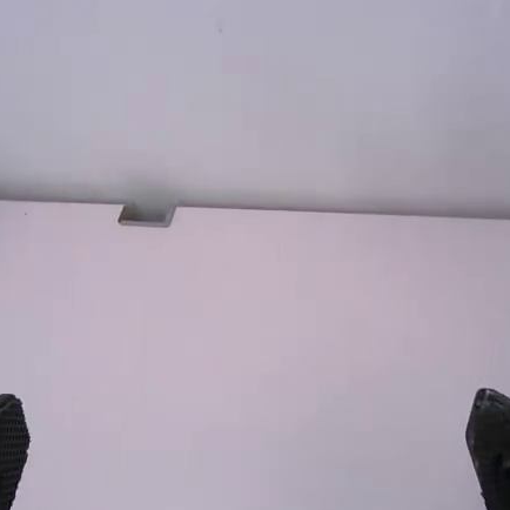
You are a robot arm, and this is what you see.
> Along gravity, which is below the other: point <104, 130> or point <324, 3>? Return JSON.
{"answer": "point <104, 130>"}
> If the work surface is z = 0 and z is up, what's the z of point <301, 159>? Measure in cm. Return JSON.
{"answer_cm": 5.3}
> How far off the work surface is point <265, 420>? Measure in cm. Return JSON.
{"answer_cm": 0.0}
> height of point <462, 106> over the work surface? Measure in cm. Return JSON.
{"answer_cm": 11.7}
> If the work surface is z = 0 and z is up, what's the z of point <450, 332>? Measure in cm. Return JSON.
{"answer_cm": 0.0}
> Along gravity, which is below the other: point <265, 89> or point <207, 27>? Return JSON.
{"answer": "point <265, 89>"}
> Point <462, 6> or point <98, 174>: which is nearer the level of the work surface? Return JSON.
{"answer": "point <98, 174>"}
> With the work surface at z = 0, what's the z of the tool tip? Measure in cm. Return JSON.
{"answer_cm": 28.7}
